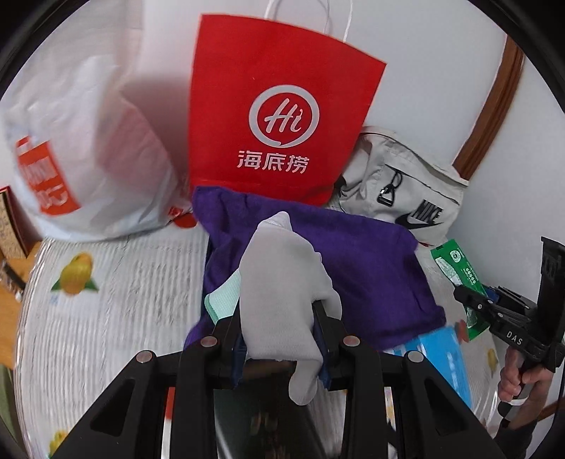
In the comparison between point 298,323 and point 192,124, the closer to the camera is point 298,323.
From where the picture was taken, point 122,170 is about 0.168 m away.
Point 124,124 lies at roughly 0.148 m from the camera.
